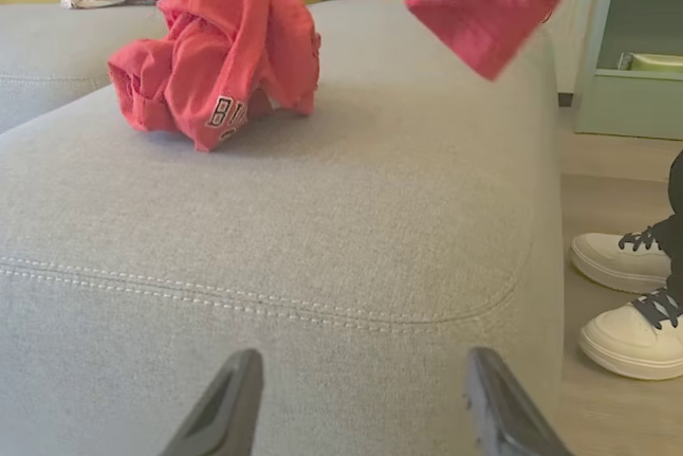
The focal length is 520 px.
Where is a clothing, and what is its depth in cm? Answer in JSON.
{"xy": [229, 67], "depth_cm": 34.2}
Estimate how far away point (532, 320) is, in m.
0.323
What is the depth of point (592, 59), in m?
1.359
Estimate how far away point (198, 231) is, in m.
0.328
